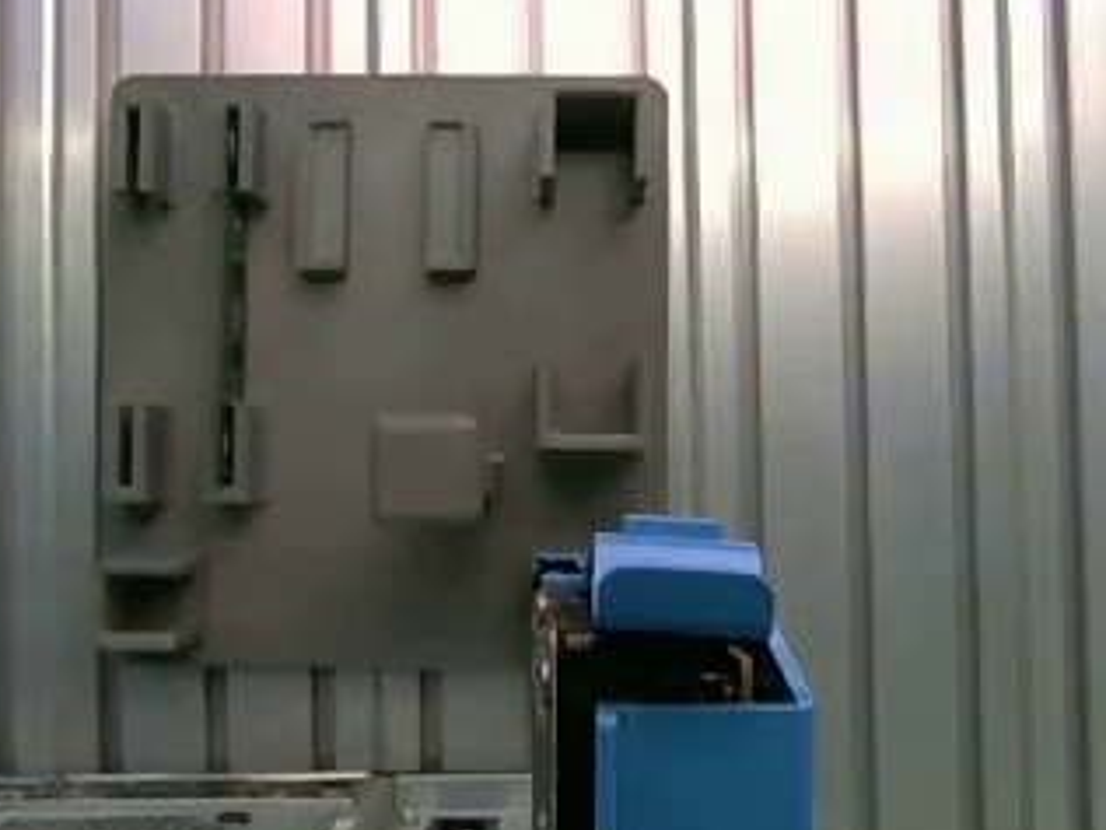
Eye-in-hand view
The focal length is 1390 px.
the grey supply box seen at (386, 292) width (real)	20.5 centimetres
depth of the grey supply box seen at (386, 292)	50.7 centimetres
